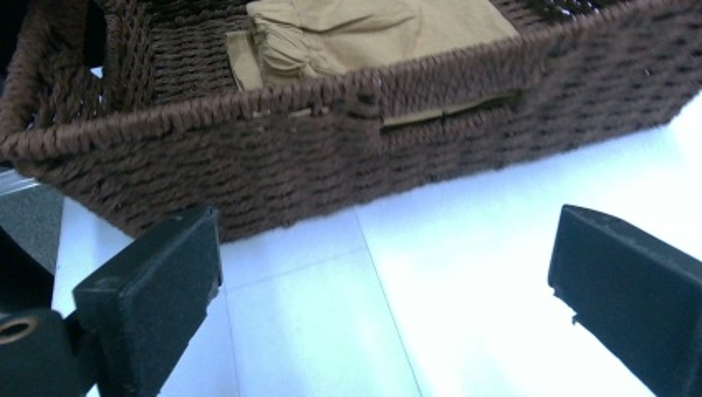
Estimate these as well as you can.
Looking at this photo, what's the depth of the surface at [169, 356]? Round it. 0.07 meters
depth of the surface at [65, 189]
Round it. 0.16 meters
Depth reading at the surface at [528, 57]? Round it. 0.16 meters
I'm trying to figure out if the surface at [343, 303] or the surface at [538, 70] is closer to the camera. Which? The surface at [538, 70]
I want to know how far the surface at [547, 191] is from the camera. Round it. 0.24 meters
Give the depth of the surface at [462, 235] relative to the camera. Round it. 0.23 meters
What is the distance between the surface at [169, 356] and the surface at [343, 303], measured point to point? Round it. 0.15 meters
